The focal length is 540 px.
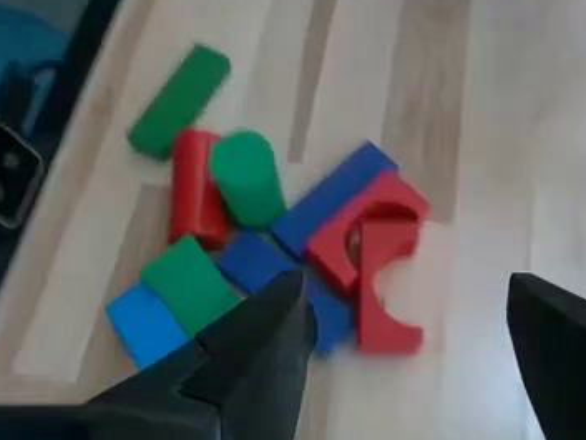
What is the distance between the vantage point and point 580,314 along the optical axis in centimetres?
7.9

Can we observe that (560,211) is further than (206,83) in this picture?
No

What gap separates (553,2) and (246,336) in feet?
1.19

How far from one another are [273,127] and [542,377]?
25.9 centimetres

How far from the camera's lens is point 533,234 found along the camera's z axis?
0.934 feet

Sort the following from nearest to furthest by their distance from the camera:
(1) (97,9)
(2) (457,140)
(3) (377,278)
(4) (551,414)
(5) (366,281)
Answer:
(4) (551,414), (5) (366,281), (3) (377,278), (2) (457,140), (1) (97,9)

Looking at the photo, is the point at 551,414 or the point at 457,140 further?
the point at 457,140

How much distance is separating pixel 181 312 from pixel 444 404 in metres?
0.14

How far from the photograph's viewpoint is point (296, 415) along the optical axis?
9.3 centimetres

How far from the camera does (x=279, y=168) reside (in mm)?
315

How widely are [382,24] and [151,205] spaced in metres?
0.18

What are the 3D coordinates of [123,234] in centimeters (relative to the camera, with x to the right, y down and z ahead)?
(-9.1, 0.8, 30.9)

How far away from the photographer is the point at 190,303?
0.28 meters

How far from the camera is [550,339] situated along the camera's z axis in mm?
81

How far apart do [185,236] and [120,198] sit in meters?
0.06

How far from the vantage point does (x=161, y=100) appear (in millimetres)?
322

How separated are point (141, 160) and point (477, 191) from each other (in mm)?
194

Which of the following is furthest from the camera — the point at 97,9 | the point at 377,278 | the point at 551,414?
the point at 97,9

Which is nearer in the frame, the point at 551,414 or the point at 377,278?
the point at 551,414

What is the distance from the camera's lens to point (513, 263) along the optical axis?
280mm

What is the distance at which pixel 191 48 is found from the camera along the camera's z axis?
334 millimetres

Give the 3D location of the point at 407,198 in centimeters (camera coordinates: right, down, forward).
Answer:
(5.8, -1.1, 26.9)

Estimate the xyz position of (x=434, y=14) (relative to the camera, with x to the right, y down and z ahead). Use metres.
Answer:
(0.094, -0.137, 0.347)
